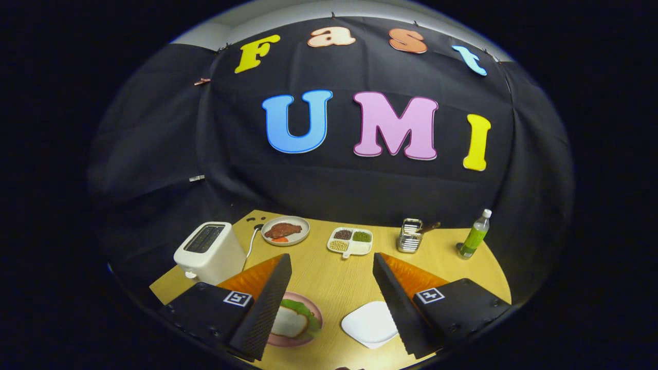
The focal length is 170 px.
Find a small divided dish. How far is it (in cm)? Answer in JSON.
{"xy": [341, 244], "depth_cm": 56.4}
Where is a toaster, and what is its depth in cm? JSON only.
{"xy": [208, 256], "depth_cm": 27.8}
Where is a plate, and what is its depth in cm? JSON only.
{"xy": [295, 238], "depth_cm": 61.7}
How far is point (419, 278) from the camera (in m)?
0.09
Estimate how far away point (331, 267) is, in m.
0.47
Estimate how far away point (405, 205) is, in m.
0.70
